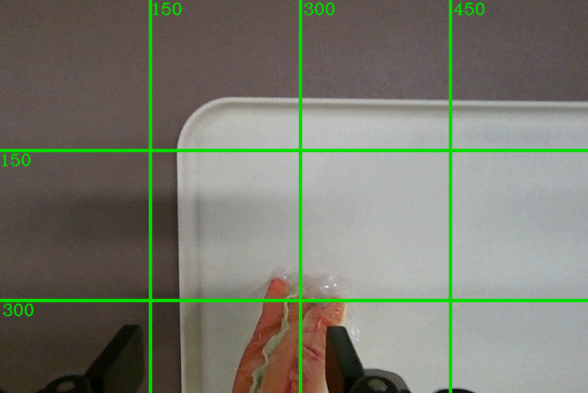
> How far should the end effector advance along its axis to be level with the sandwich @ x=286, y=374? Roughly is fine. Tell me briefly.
29 millimeters.
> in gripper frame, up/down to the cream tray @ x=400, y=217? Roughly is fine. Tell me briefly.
32 millimeters up relative to the gripper axis.
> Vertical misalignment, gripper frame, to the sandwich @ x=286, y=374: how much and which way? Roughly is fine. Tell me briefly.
Moving 32 millimeters down aligns it.
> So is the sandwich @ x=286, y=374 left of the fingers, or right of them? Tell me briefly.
Confirmed: right.
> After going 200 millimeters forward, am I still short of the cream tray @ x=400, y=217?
no
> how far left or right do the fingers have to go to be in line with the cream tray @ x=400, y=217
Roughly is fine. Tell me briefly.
Looks like 98 millimeters right.
